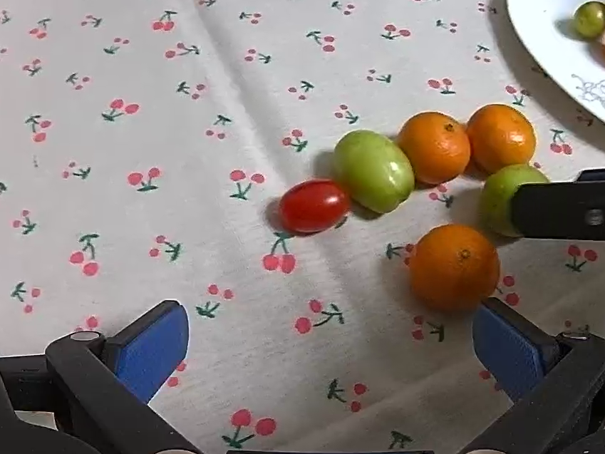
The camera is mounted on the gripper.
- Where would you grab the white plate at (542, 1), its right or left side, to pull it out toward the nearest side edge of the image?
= right
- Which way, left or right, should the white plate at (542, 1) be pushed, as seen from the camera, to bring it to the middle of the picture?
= left
